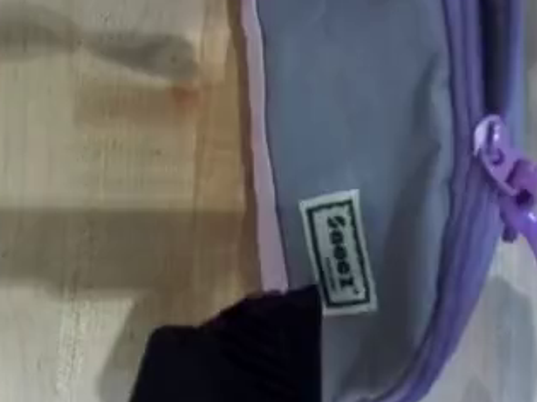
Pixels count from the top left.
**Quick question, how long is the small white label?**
3.7 centimeters.

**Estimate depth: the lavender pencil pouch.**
17.9 centimeters.

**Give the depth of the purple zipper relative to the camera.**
16.7 centimeters.

